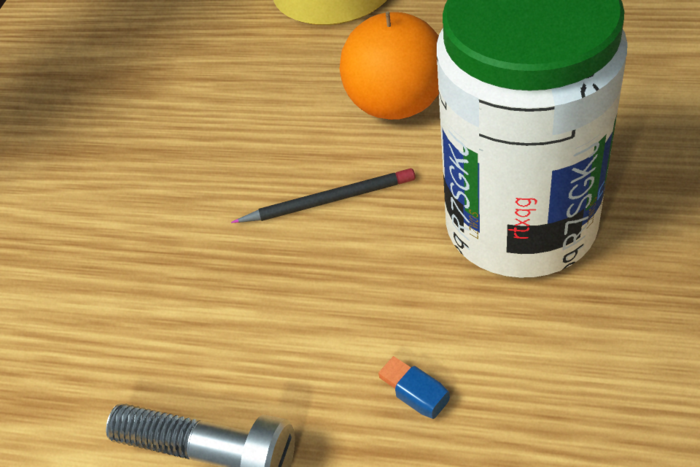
Guess how far the pen @ x=329, y=196 is from the lens.
[A] 249 millimeters
[B] 527 millimeters
=> B
Guess how far pixel x=115, y=154 is from the lens.
[A] 586 millimeters
[B] 1761 millimeters
[C] 1016 millimeters
[D] 338 millimeters
=> A
Guess how far the plug @ x=415, y=387 is from the lens.
[A] 1879 millimeters
[B] 204 millimeters
[C] 897 millimeters
[D] 428 millimeters
=> D
Guess how far pixel x=355, y=17 is from the lens.
[A] 445 millimeters
[B] 643 millimeters
=> B
Guess how far the jar @ x=528, y=127 is from the lens.
[A] 927 millimeters
[B] 247 millimeters
[C] 384 millimeters
[D] 596 millimeters
=> C
